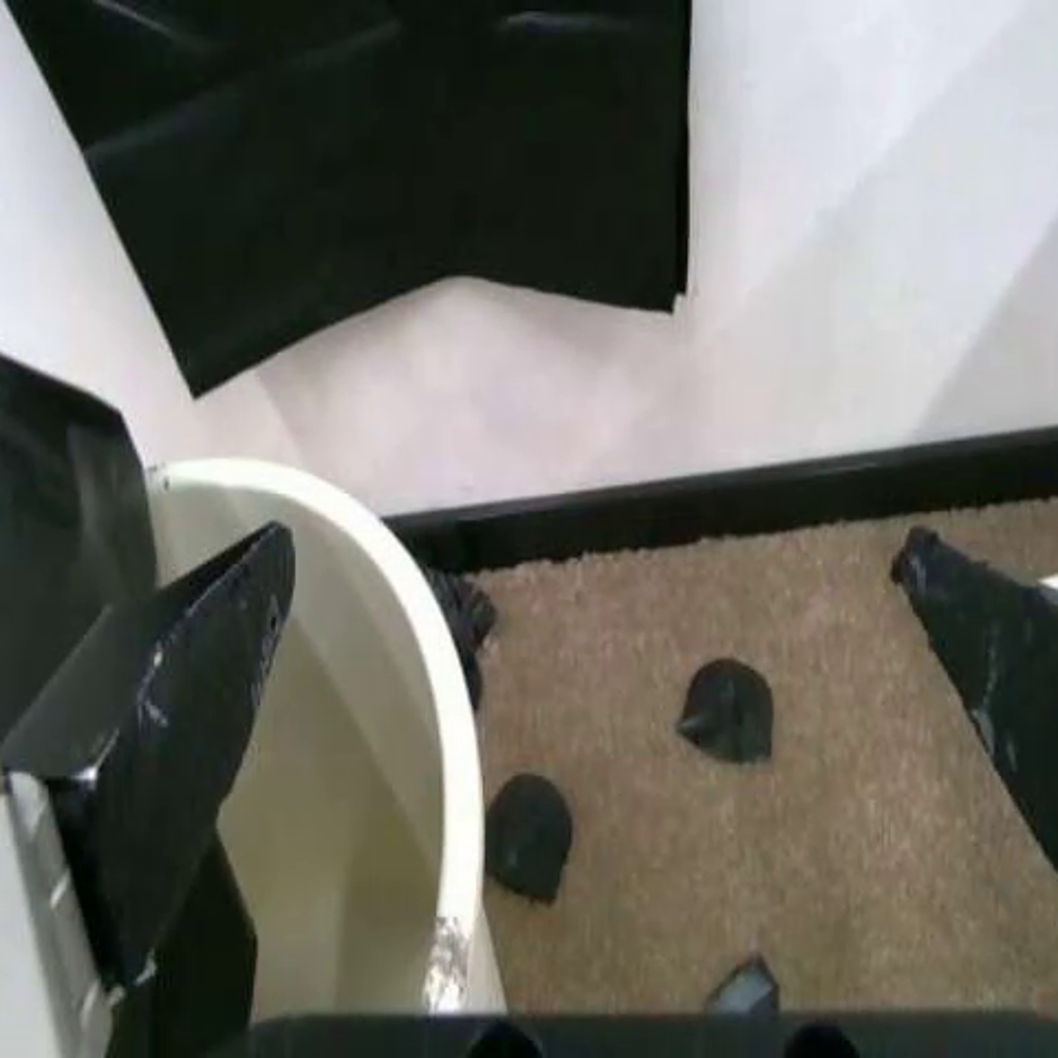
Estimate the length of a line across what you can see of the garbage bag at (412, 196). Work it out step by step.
True size ≈ 29.6 cm
Edge pixels: (102, 196), (686, 196)
Size in the image = 686 - 102 = 584 px
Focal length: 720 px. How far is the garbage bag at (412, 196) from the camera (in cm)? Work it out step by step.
Depth = focal length · true size / size in the image = 720 · 29.6 / 584 = 36.5 cm
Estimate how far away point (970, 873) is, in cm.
43.1
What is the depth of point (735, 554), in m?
0.572
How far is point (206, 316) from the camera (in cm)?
40.6
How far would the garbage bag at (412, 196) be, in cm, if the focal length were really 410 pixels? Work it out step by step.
Depth = focal length · true size / size in the image = 410 · 29.6 / 584 = 20.8 cm
